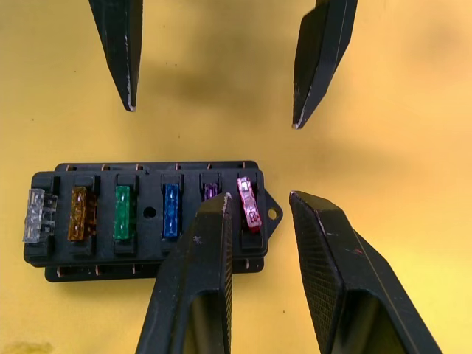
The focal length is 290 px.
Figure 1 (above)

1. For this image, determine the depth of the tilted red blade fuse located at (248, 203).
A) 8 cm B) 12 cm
B
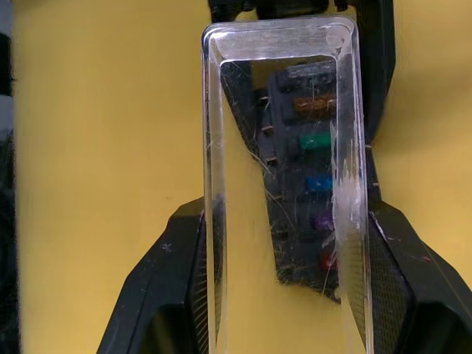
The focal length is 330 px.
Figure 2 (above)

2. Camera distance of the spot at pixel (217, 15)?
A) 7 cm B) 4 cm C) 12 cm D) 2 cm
C
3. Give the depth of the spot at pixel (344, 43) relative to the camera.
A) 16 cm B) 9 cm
B
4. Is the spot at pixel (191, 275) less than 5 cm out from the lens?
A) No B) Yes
A
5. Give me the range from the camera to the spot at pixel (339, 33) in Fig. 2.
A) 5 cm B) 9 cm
B
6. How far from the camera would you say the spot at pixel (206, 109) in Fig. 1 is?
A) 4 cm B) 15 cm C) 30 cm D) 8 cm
B
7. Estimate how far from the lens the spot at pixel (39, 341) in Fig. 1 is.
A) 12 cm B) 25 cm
A
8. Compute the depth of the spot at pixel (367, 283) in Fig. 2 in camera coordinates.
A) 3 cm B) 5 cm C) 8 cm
C
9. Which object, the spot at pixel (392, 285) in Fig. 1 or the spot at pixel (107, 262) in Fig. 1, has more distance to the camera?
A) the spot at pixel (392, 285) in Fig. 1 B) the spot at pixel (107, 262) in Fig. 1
B
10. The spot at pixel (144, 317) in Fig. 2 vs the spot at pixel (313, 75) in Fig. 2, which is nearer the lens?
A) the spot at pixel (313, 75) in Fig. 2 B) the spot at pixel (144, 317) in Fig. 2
B
